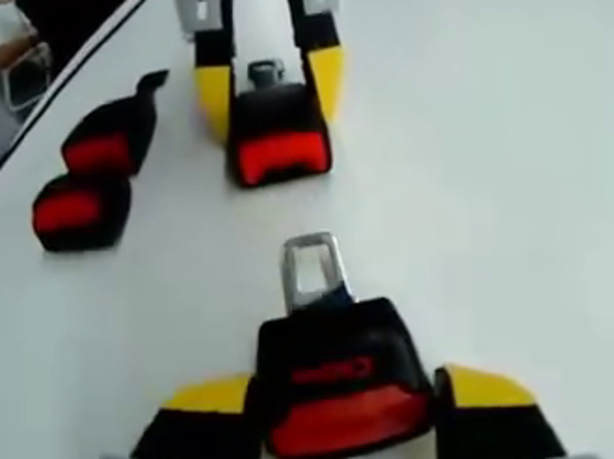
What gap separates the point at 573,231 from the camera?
16.2 centimetres

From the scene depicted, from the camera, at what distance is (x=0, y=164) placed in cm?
26.4

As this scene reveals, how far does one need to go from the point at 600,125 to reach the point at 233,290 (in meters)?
0.266

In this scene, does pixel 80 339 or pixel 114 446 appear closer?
pixel 114 446

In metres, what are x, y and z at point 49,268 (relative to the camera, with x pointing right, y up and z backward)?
(-0.139, -0.023, -0.179)

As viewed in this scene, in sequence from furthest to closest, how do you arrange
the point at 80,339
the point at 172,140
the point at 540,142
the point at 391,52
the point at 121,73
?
the point at 121,73 → the point at 391,52 → the point at 172,140 → the point at 540,142 → the point at 80,339

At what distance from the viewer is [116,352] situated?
0.145m

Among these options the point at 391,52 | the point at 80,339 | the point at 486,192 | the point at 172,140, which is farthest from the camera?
the point at 391,52

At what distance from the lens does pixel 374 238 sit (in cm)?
17.3

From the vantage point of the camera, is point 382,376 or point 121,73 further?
point 121,73

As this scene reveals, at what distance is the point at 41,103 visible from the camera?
0.338 meters

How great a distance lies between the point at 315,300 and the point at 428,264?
0.052 metres

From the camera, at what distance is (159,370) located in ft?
0.457

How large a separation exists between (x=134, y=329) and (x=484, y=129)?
22.3 centimetres

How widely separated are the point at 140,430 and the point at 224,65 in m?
0.186

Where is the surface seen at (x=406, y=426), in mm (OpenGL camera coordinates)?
(27, -55, -98)

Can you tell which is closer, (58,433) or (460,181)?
(58,433)

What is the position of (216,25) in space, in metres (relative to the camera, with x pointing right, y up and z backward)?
(-0.053, 0.115, -0.198)

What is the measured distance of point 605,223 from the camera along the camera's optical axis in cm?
16.2

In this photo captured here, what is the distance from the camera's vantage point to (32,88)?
4.587ft

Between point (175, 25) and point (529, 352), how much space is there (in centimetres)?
50.7

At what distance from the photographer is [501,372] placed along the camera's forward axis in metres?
0.125

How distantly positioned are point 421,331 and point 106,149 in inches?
7.54
